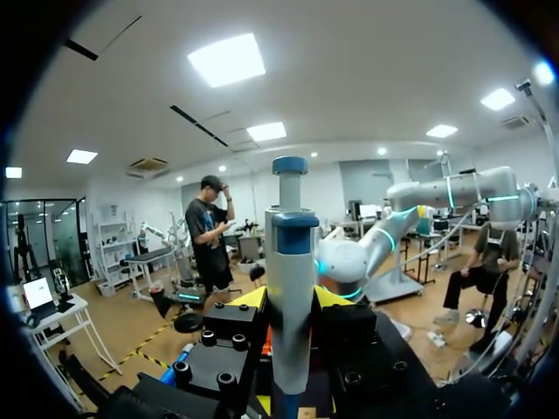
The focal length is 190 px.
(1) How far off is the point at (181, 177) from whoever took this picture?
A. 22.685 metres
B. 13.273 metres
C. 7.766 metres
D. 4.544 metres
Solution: D. 4.544 metres
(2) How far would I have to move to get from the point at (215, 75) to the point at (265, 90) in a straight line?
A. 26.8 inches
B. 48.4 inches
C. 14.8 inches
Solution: A. 26.8 inches
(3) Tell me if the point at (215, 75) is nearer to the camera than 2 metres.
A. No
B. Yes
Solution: B. Yes
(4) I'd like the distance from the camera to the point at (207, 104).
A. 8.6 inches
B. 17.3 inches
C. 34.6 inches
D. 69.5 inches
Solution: D. 69.5 inches
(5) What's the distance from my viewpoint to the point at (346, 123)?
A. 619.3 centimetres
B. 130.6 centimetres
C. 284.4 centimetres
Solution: C. 284.4 centimetres
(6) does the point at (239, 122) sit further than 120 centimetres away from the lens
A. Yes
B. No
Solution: A. Yes
